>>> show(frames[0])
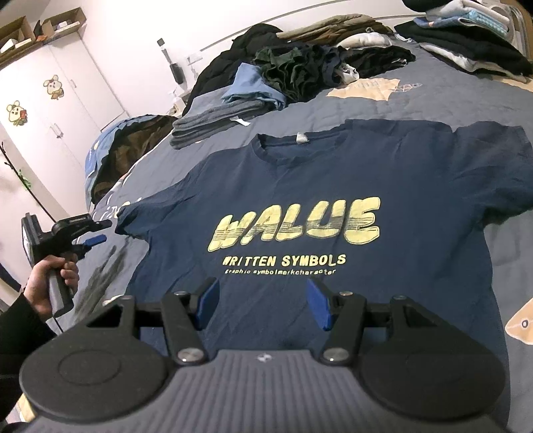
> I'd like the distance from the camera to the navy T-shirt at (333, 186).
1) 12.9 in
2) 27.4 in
1
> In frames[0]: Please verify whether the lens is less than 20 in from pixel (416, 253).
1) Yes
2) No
1
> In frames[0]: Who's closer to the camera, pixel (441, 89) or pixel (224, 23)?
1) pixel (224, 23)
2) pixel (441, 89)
2
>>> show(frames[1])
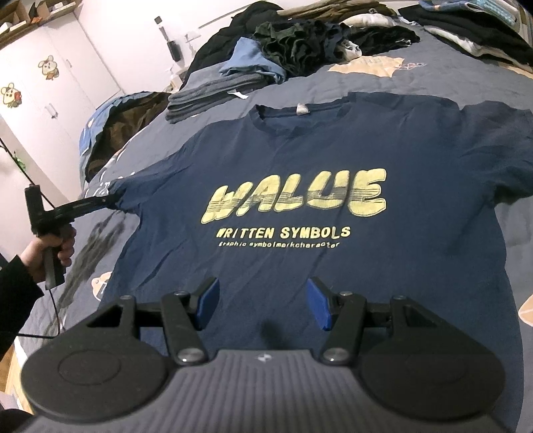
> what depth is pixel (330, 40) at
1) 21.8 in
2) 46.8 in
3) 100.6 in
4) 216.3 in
1
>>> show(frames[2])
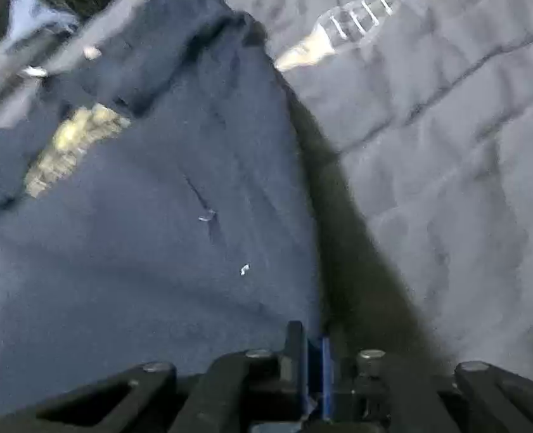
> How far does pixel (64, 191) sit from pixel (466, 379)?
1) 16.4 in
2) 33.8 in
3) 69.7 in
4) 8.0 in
1
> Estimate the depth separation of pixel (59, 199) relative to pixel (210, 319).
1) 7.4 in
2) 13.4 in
1
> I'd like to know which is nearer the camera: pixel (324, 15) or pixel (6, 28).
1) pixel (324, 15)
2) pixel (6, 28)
1
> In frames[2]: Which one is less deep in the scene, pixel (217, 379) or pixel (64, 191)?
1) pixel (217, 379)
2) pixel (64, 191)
1
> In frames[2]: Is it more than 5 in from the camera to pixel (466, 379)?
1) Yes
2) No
2
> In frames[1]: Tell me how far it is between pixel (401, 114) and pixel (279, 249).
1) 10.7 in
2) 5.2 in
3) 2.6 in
1
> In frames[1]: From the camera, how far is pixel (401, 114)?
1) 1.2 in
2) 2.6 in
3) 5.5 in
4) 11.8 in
4
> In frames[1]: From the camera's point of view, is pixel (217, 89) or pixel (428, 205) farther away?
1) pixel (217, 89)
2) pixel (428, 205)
1
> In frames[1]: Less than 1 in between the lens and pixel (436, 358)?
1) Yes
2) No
2
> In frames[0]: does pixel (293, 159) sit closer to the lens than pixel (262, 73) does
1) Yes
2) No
1
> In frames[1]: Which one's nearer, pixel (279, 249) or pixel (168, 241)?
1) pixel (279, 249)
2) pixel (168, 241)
1
